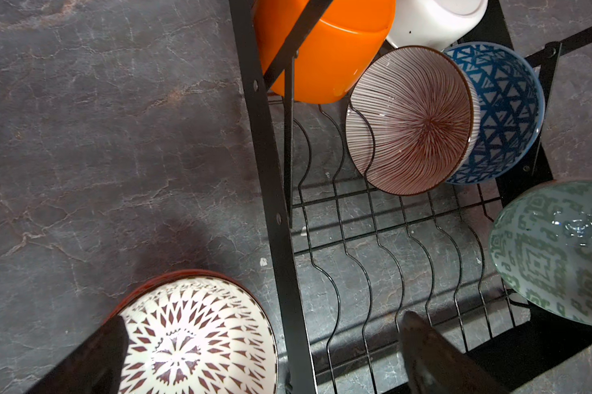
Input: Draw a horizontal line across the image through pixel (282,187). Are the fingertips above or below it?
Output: Below.
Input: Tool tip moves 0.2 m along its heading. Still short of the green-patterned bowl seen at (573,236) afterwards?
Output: No.
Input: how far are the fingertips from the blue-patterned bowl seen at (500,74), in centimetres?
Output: 26.7 cm.
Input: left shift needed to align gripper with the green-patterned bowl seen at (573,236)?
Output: No.
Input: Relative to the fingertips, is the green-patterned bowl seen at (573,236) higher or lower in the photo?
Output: Higher.
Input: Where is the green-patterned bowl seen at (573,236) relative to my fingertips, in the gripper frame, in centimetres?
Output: Right: 27.3 cm / down: 6.7 cm / forward: 12.8 cm.
